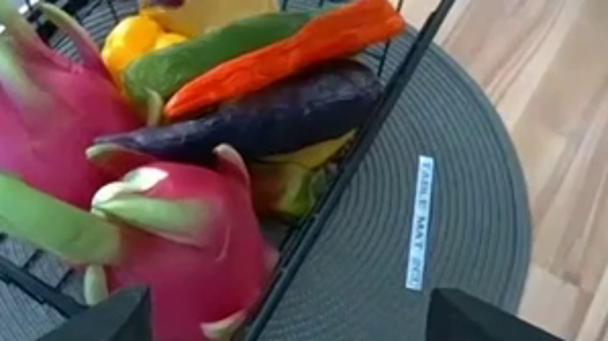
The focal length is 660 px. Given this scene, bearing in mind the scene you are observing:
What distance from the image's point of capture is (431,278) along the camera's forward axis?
1.292 feet

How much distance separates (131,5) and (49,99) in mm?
206

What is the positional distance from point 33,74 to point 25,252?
0.13 m

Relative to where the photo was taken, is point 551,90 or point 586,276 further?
point 551,90

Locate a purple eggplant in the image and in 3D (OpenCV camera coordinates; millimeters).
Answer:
(239,127), at (-33, -21, 332)

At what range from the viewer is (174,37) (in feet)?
1.28

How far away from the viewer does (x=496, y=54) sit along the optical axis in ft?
1.65

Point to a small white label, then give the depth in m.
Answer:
[421, 223], 0.414 m

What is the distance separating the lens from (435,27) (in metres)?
0.33

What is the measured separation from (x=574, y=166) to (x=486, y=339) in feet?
1.29

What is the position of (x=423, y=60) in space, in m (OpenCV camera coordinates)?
(0.084, -0.079, 0.491)

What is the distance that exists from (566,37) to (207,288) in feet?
1.22

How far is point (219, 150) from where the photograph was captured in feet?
1.01

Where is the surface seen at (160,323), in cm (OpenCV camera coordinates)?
(-6.0, 6.4, 26.8)

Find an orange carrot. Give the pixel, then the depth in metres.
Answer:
(288, 47), 0.356 metres

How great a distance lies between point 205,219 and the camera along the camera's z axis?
0.27 meters

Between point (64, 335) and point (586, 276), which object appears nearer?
point (64, 335)

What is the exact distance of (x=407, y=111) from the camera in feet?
1.52

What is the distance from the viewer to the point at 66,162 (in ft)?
1.00

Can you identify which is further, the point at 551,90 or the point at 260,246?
the point at 551,90
